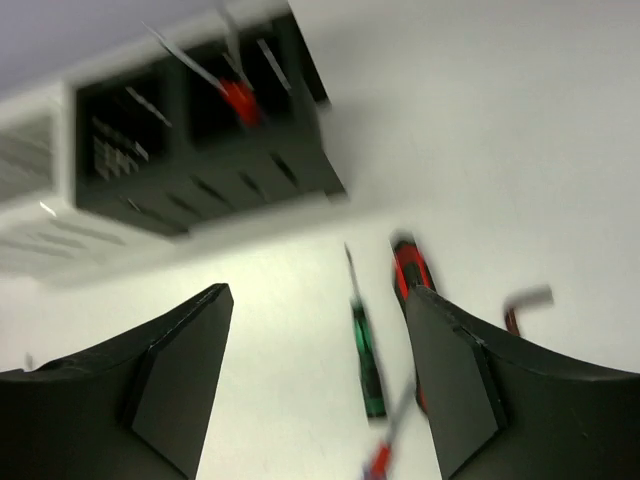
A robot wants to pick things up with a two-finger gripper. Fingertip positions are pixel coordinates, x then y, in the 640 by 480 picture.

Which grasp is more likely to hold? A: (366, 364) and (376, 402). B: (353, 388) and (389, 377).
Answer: B

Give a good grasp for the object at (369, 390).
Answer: [[344, 364], [388, 354]]

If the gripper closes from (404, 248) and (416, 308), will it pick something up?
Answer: No

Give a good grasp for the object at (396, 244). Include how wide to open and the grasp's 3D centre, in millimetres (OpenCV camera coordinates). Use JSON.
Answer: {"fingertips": [[380, 269], [443, 268]], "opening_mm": 52, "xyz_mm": [80, 26, 335]}

